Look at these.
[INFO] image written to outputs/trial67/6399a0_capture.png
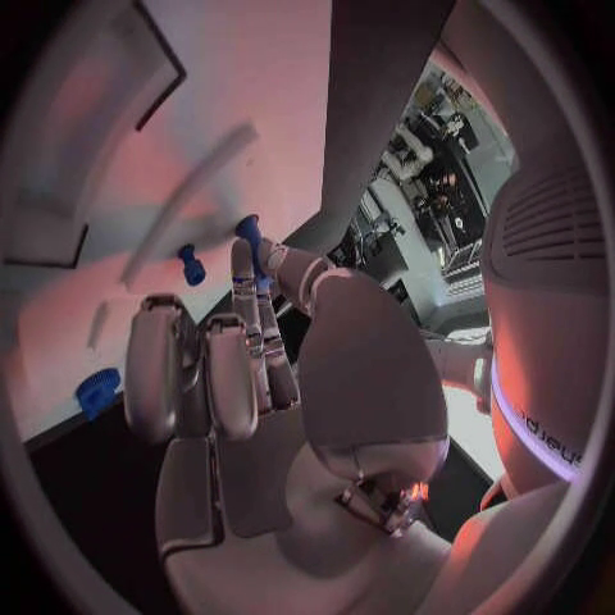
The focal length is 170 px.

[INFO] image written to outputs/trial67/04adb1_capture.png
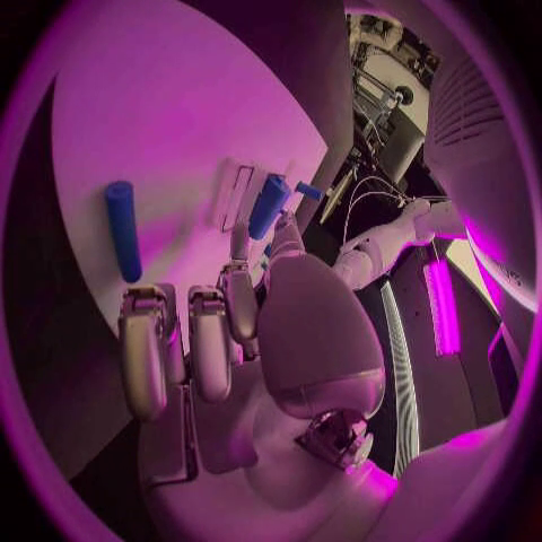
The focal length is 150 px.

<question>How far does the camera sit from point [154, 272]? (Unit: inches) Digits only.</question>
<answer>4.2</answer>
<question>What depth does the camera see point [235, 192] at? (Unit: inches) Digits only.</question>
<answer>4.8</answer>
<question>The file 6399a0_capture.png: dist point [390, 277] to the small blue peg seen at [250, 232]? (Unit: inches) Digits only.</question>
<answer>59.8</answer>
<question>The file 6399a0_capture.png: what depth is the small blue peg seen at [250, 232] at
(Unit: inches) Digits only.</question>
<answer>4.8</answer>
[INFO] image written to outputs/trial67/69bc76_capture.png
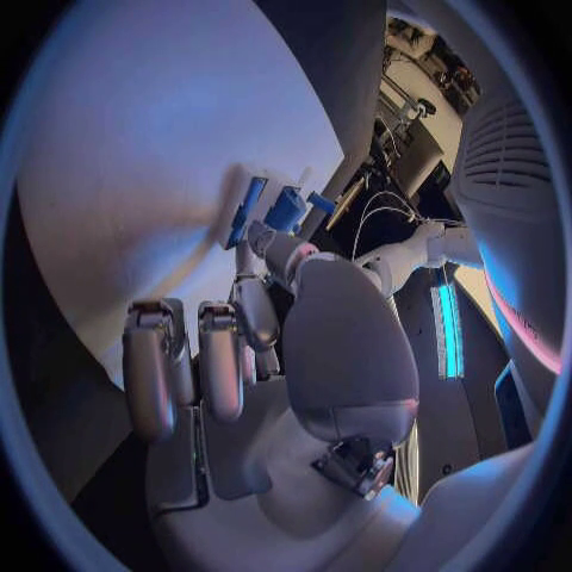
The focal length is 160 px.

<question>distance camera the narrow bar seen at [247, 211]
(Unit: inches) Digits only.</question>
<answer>4.3</answer>
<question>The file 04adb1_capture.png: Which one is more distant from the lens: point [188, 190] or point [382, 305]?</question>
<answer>point [382, 305]</answer>
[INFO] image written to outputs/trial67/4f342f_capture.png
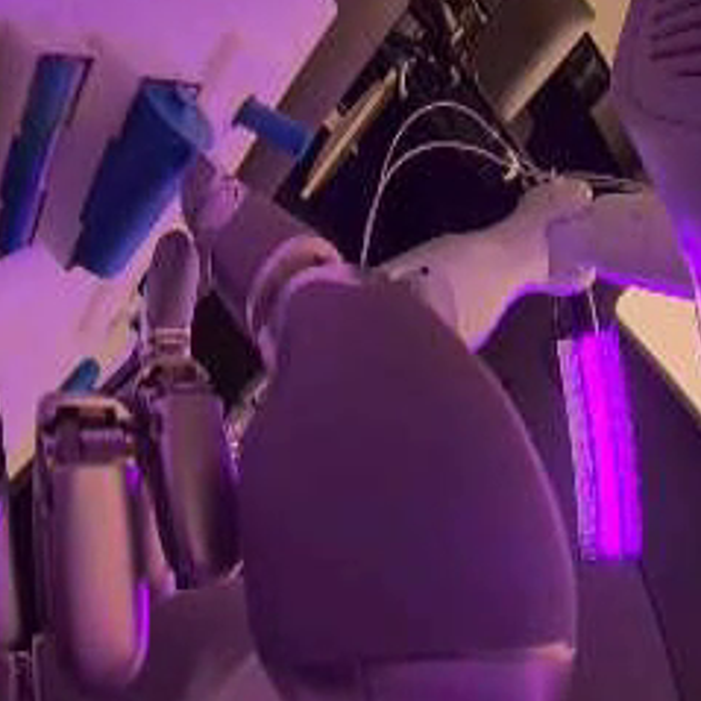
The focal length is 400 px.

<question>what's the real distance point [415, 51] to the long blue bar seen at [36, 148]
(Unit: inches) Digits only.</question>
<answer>30.5</answer>
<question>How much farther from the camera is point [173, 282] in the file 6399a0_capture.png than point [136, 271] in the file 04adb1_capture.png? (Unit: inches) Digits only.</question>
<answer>1.7</answer>
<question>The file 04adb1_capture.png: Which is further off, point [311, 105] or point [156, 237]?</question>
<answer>point [311, 105]</answer>
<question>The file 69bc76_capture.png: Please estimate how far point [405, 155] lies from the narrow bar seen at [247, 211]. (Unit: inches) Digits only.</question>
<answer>63.9</answer>
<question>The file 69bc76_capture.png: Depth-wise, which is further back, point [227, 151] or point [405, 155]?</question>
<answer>point [405, 155]</answer>
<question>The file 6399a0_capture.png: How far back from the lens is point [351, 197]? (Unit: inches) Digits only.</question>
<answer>11.1</answer>
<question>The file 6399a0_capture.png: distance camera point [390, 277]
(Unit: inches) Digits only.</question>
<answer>55.2</answer>
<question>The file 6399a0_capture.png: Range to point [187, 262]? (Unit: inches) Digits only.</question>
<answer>3.7</answer>
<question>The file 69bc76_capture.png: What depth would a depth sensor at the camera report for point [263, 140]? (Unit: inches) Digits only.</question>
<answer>3.6</answer>
